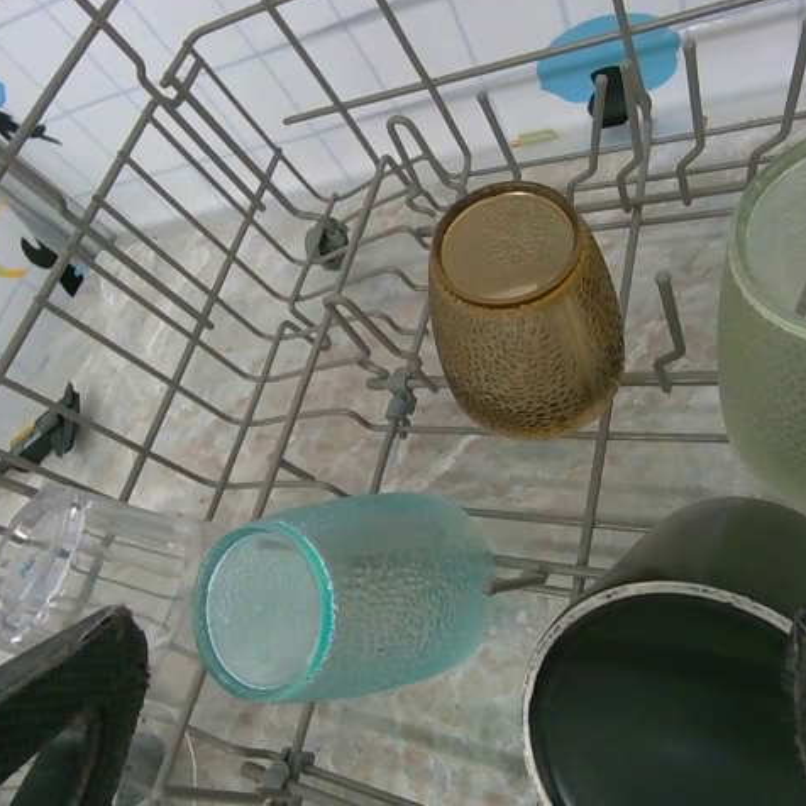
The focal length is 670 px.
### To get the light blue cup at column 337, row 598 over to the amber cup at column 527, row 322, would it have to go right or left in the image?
right

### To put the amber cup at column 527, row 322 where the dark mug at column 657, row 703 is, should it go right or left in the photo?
right

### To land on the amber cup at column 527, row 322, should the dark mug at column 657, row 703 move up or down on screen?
up

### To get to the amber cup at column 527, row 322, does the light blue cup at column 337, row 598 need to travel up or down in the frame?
up

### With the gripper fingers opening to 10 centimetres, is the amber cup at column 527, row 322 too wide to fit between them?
no

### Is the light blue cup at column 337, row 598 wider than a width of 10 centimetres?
no

